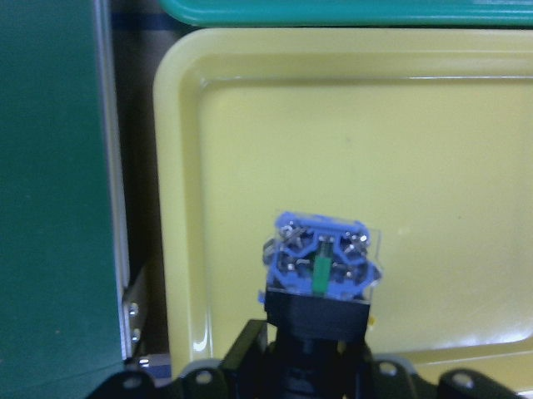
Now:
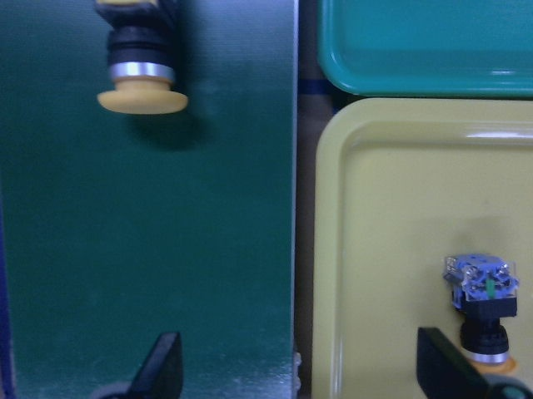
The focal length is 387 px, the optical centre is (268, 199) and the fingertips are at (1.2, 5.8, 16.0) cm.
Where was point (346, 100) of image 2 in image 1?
[185, 32]
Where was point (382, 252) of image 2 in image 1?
[241, 199]
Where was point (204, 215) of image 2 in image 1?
out of view
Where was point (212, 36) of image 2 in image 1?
out of view
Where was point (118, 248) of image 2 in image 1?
out of view
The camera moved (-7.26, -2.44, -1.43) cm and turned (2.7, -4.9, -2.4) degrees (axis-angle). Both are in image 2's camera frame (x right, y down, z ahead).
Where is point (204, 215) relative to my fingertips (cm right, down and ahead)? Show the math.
Match in image 1: out of view, so can't triangulate
Depth by eye ≈ 19.6 cm
Right of the camera = (x − centre x) × depth ÷ focal length = (204 − 268) × 19.6 ÷ 387 = -3.2 cm
Down from the camera = (y − centre y) × depth ÷ focal length = (215 − 199) × 19.6 ÷ 387 = 0.8 cm
From the fingertips = (right, down, depth) − fingertips = (-3.2, 0.8, 19.6) − (1.2, 5.8, 16.0) = (-4.4, -5.0, 3.6) cm
Between the fingers? no
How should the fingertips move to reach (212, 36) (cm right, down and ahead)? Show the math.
Match in image 1: out of view, so can't triangulate
Depth by eye ≈ 18.6 cm
Right of the camera = (x − centre x) × depth ÷ focal length = (212 − 268) × 18.6 ÷ 387 = -2.7 cm
Down from the camera = (y − centre y) × depth ÷ focal length = (36 − 199) × 18.6 ÷ 387 = -7.8 cm
From the fingertips = (right, down, depth) − fingertips = (-2.7, -7.8, 18.6) − (1.2, 5.8, 16.0) = (-3.9, -13.6, 2.6) cm
Between the fingers? no
